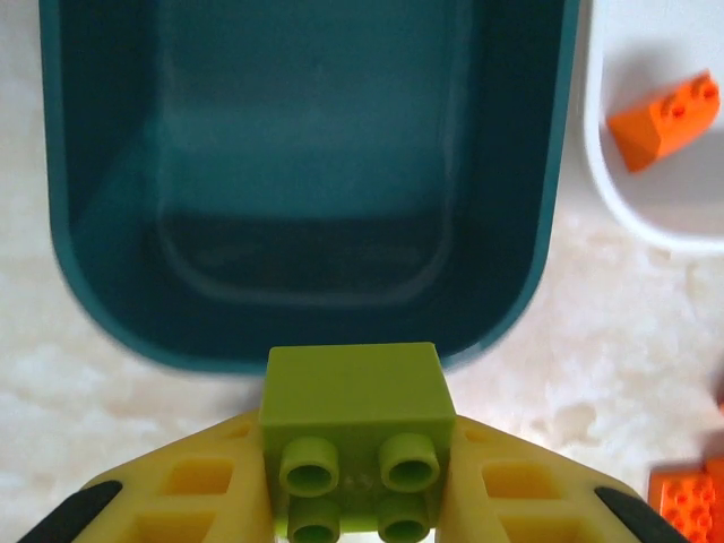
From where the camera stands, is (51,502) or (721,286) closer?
(51,502)

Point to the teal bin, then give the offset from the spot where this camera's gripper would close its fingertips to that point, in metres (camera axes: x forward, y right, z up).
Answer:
(532, 226), offset (0.066, 0.063, 0.052)

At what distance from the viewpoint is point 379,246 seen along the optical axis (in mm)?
213

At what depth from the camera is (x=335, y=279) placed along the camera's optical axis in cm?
21.3

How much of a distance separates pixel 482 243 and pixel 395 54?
0.095 metres

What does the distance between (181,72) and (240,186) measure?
54 mm

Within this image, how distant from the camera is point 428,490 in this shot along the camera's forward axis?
0.265 ft

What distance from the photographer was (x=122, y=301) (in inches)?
5.95

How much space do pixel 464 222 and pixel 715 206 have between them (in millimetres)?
145

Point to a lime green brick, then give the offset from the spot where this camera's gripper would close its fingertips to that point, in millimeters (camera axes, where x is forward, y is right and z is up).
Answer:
(353,401), offset (-18, -1, 13)

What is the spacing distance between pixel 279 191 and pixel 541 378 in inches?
6.60

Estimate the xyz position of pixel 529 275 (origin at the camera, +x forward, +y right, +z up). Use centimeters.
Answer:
(15.8, 6.2, 0.0)

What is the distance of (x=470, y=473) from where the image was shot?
0.221 feet

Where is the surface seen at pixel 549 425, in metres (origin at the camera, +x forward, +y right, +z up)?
(0.243, 0.107, -0.083)

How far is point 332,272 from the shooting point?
8.35 inches

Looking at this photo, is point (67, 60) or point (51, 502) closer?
point (67, 60)

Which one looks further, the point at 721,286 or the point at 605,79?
the point at 721,286

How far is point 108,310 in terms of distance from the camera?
0.142 m

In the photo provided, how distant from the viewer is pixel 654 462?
0.839ft
